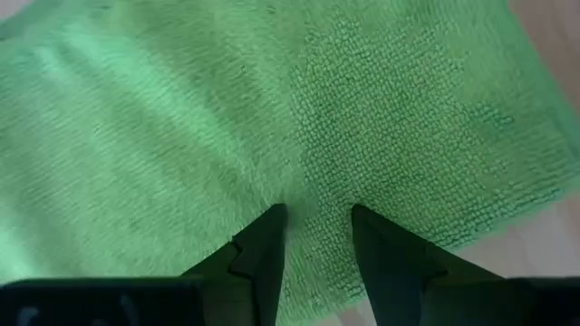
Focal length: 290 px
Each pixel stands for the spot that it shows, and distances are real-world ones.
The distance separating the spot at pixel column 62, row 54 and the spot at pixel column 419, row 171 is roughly 14.1 centimeters.
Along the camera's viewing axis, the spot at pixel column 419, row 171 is 10.6 centimeters out.
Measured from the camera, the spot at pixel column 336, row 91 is 10.6 centimeters away.
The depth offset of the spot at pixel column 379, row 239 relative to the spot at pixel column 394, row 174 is -2.8 centimeters.
